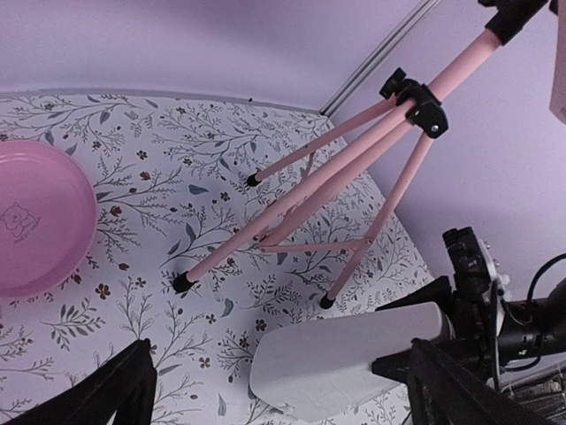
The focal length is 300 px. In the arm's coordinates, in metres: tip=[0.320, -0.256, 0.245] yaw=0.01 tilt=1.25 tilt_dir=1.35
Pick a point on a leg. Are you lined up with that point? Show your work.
Leg: at (425, 142)
Spot straight below the gripper: (143, 393)
Error right in the picture: about 0.138 m
Error up in the picture: about 0.195 m
Picture right, in the arm's axes = (cos(yaw), sin(yaw)) = (cos(0.01), sin(0.01)) = (1.000, 0.010)
Picture up, in the arm's axes = (-sin(yaw), cos(yaw)) = (-0.010, 1.000)
Move = error right * picture right + error up * picture up = 0.138 * (1.000, 0.010) + 0.195 * (-0.010, 1.000) = (0.136, 0.196) m
Goal = tip + move = (0.320, -0.256) + (0.136, 0.196) = (0.456, -0.060) m
Length of the move = sqrt(0.136^2 + 0.196^2) = 0.239 m
Lined up (within 0.02 m)? 0.239 >= 0.02, so no
